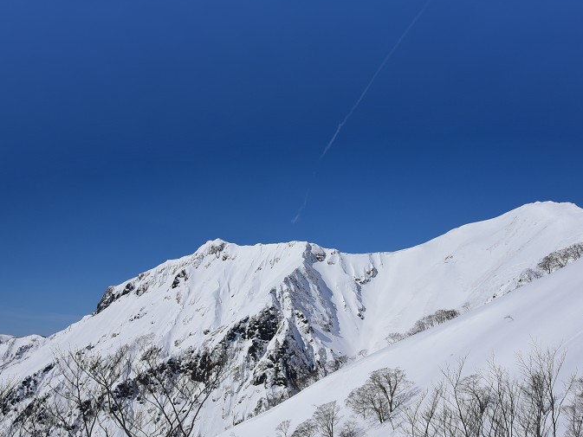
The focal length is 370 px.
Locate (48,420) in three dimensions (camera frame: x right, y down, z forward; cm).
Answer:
(-696, 579, 1075)

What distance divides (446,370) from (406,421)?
357 inches

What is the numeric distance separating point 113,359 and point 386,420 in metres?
35.8

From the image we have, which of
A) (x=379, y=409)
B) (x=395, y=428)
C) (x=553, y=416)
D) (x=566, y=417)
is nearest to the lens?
(x=553, y=416)

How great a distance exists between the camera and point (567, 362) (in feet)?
110

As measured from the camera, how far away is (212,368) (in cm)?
942

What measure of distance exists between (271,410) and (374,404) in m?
24.6

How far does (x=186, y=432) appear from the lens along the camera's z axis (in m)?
8.63

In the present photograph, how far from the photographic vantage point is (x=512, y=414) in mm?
14560

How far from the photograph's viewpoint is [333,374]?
62.1 m

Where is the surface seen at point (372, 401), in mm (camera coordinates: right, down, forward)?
(9052, 20631, 43266)

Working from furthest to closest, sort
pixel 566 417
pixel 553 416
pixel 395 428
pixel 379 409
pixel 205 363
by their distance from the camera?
pixel 379 409 → pixel 395 428 → pixel 566 417 → pixel 553 416 → pixel 205 363

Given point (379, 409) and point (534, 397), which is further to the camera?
point (379, 409)

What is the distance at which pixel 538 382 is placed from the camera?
1551 cm

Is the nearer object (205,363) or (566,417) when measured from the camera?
(205,363)

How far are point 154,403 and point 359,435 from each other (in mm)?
36974

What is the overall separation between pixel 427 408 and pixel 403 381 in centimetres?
1109

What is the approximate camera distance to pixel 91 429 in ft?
27.1

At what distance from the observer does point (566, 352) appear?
114 ft

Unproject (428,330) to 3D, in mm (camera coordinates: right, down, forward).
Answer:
(21406, 17761, 60274)

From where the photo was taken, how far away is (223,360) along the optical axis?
1073 centimetres

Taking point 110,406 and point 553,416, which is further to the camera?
point 553,416

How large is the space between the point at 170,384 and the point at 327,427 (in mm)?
36982
